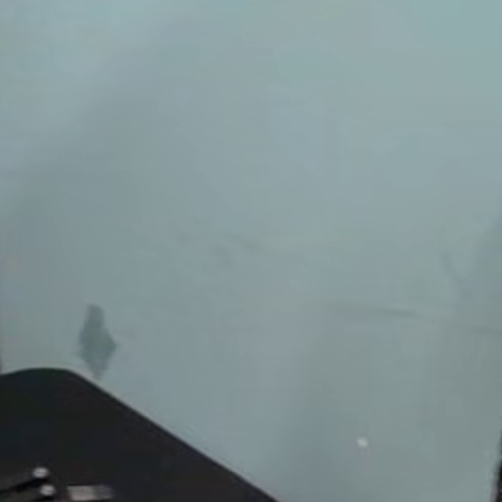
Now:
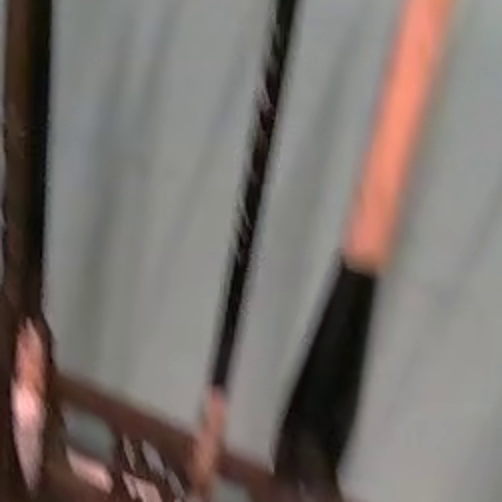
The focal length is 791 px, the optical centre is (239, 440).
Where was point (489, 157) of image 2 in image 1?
out of view
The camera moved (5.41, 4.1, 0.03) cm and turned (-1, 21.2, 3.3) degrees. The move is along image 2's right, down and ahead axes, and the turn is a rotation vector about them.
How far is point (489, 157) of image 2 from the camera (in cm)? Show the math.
In image 1: out of view, so can't triangulate
Estimated depth ~ 31.3 cm
